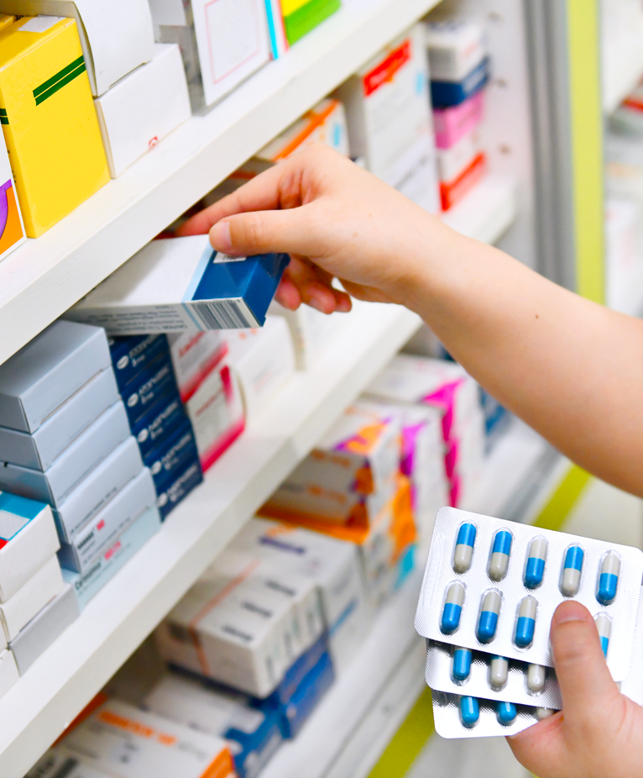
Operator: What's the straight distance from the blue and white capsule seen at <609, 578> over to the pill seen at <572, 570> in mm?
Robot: About 14 mm.
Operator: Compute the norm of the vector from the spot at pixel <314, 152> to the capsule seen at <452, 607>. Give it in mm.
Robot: About 219 mm.
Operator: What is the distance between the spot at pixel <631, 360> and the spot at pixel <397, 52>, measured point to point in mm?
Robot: About 238 mm.
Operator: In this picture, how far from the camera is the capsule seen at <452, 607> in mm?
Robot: About 523 mm.
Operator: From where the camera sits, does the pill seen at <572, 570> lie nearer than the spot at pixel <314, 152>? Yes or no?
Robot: Yes.
